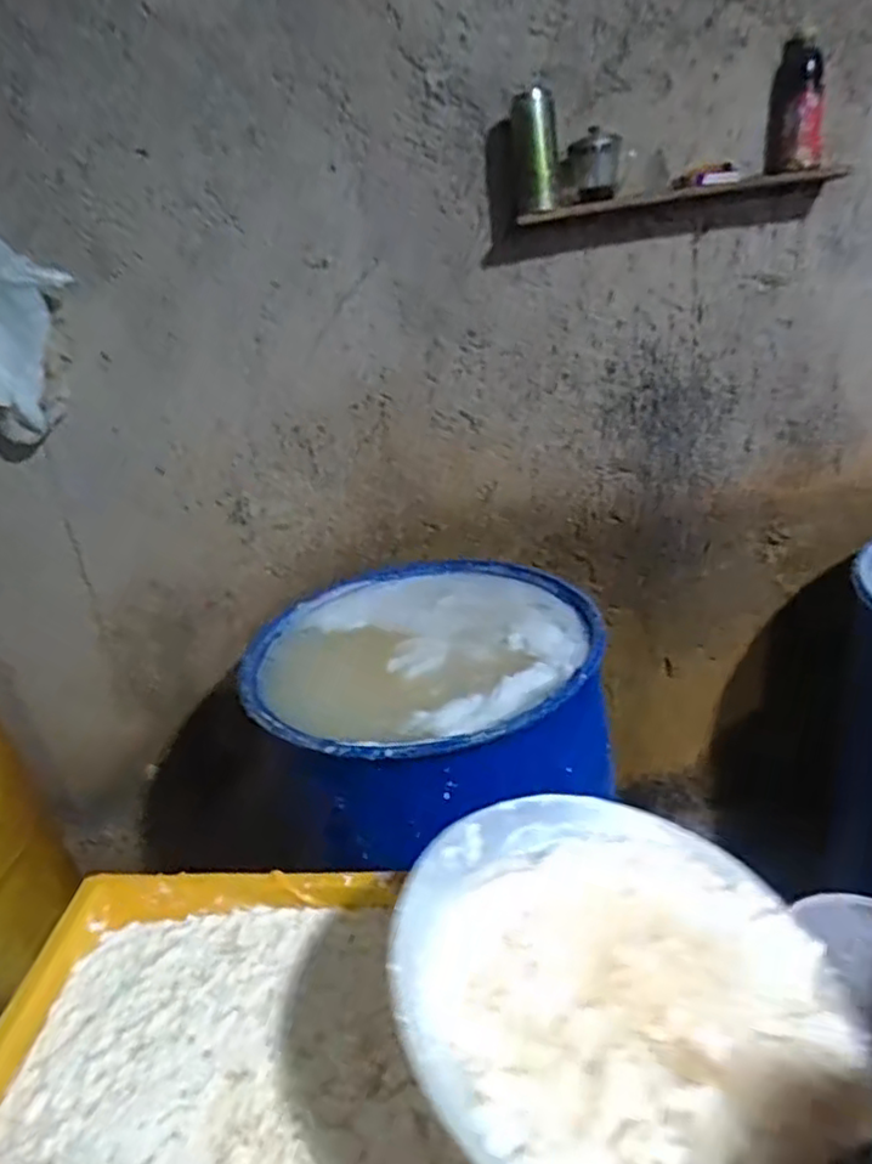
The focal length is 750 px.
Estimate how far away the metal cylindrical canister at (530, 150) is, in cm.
107.8
